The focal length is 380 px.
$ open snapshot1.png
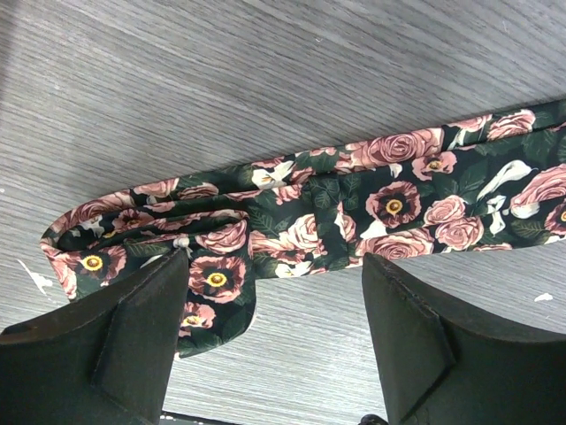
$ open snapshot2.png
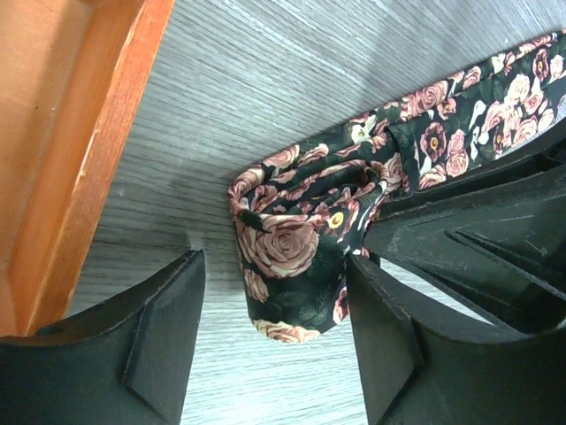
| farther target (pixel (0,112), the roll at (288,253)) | the roll at (288,253) |
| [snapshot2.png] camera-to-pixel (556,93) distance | 30.5 centimeters |
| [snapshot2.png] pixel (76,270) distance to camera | 8.0 centimeters |
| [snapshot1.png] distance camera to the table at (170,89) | 14.3 centimeters |
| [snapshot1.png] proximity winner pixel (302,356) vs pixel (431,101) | pixel (431,101) |
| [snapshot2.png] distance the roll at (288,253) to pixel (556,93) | 29.9 centimeters |
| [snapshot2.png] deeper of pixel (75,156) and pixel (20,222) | pixel (20,222) |
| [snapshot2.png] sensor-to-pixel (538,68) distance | 27.3 centimeters |
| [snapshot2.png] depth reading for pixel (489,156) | 25.9 centimeters |
